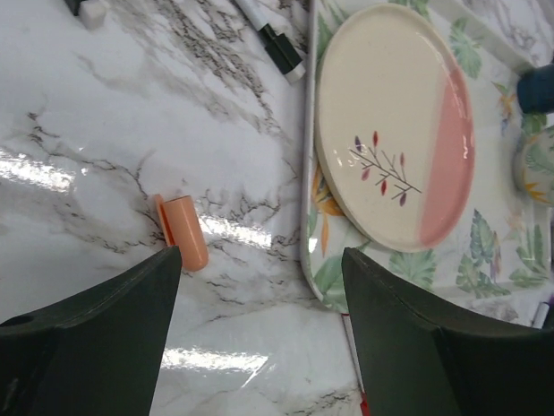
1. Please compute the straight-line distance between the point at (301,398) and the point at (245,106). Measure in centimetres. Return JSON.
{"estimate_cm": 20.5}
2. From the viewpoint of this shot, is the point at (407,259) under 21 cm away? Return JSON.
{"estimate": false}
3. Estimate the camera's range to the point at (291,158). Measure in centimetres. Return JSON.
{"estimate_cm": 25.1}
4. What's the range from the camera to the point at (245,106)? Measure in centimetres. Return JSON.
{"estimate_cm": 23.1}
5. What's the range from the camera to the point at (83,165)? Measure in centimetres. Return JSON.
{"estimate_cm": 17.4}
